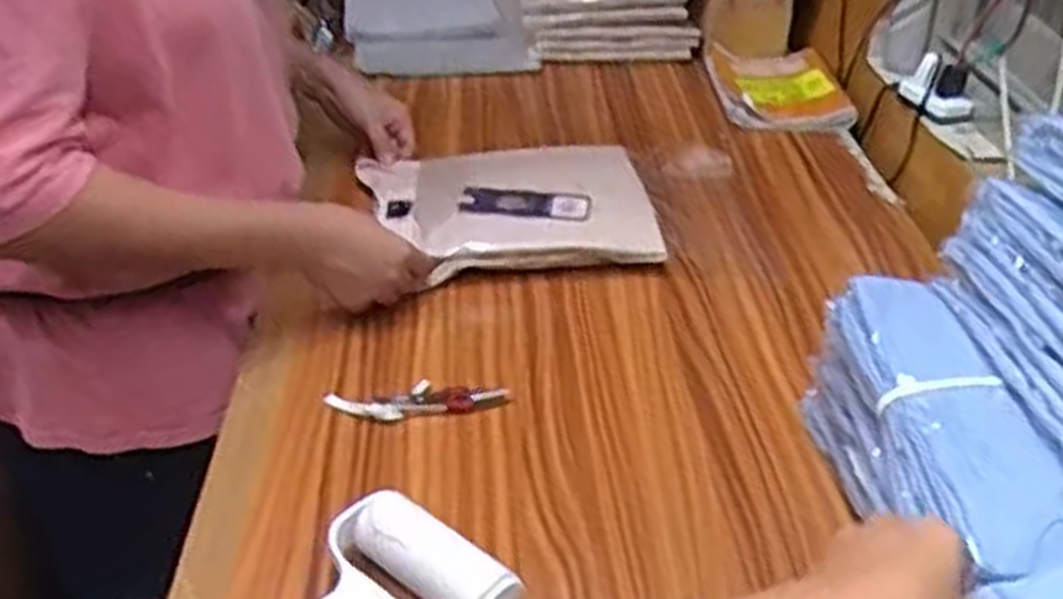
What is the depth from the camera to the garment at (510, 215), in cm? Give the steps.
Edge pixels: (381, 222), (654, 207)
Actual size across the line of sight ≈ 26.0 cm
Size in the image = √((654 - 381)² + (222 - 207)²) = 273 px
Focal length ≈ 1060 px
Distance from the camera = focal length × actual size / size in the image = 1060 × 26.0 / 273 = 101.0 cm
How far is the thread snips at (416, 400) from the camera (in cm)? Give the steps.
Edge pixels: (335, 410), (506, 388)
Actual size across the line of sight ≈ 12.7 cm
Size in the image = √((506 - 335)² + (410 - 388)²) = 172 px
Distance from the camera = focal length × actual size / size in the image = 1060 × 12.7 / 172 = 78.3 cm
